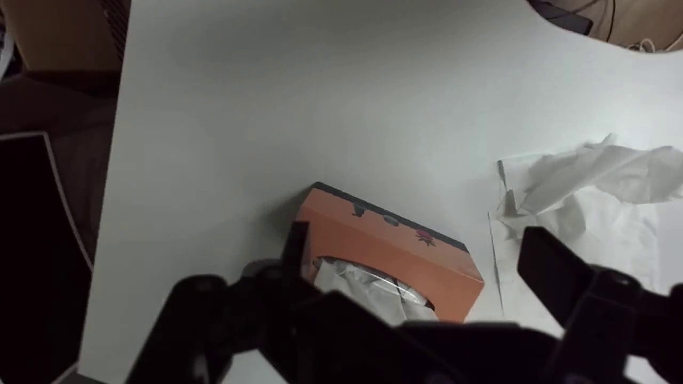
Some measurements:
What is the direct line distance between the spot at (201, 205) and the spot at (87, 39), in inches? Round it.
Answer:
Around 26 in, point to point.
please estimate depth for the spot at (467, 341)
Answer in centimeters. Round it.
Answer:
Approximately 9 cm.
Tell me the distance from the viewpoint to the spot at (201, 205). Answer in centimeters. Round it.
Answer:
Close to 60 cm.
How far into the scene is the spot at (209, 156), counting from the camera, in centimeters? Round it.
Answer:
About 58 cm from the camera.
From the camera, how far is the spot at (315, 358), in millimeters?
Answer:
Depth: 99 mm.
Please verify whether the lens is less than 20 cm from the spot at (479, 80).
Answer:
No.
